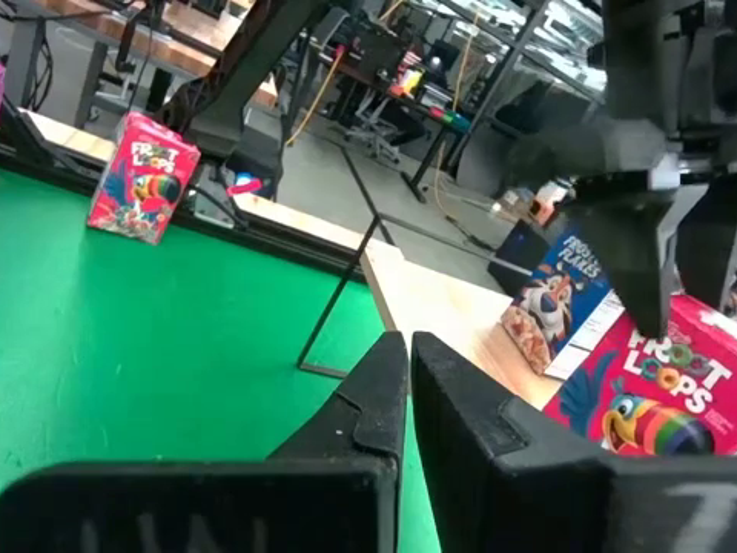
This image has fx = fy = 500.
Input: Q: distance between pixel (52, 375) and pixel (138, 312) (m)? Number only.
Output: 0.106
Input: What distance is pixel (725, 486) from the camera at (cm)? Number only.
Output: 3.4
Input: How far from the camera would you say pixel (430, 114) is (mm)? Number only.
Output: 4372
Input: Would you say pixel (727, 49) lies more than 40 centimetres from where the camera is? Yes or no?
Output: No
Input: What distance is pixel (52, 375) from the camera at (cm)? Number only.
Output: 35.9
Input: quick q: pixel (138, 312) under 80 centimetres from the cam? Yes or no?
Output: Yes
